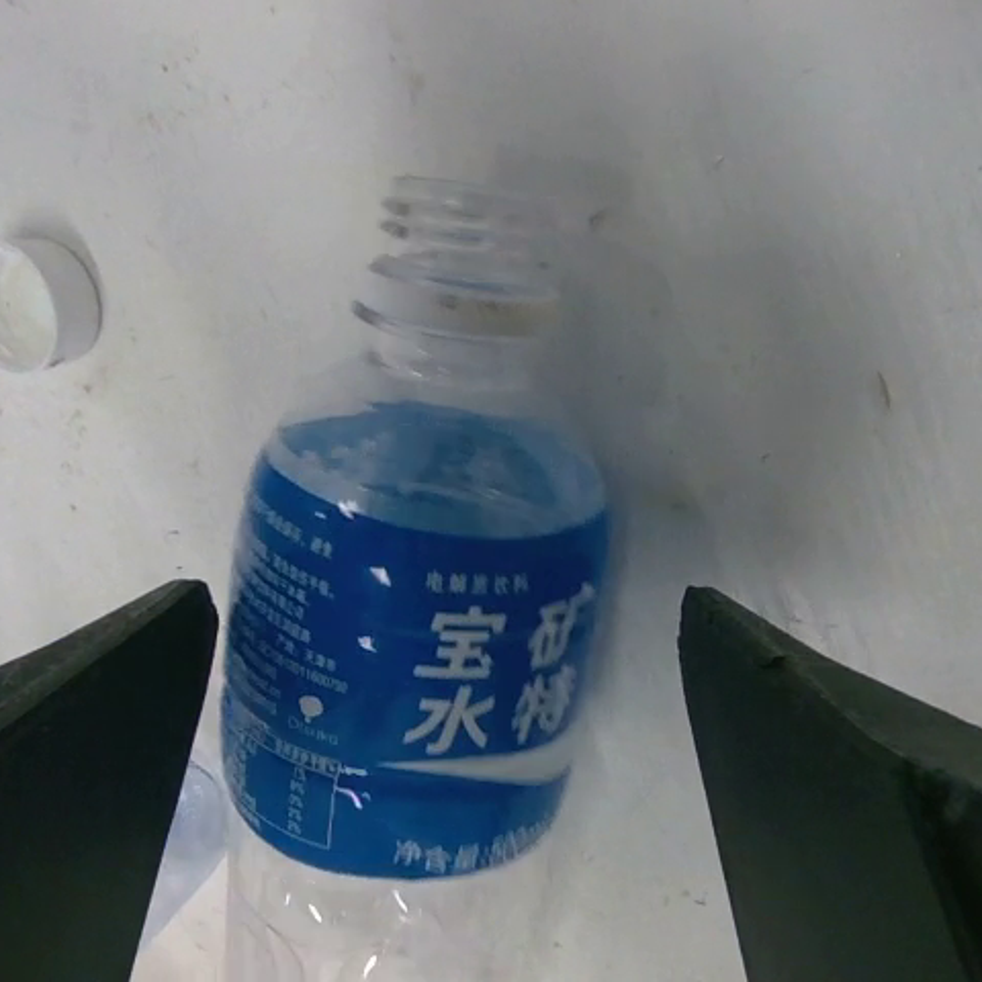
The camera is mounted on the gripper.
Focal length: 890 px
After a quarter turn clockwise, is the white cap at pixel (29, 295) above or below the Pocari Sweat bottle at pixel (422, 530)?
above
If the Pocari Sweat bottle at pixel (422, 530) were moved slightly rightward in the frame, would it get farther from the white cap at pixel (29, 295) in the image?
yes
Suppose someone insists the white cap at pixel (29, 295) is not farther from the camera than the Pocari Sweat bottle at pixel (422, 530). Are they wrong or right?
wrong
If a second camera were placed far out along the first camera's view direction, facing back at it, which object would it see as closer, the Pocari Sweat bottle at pixel (422, 530) or the white cap at pixel (29, 295)?
the white cap
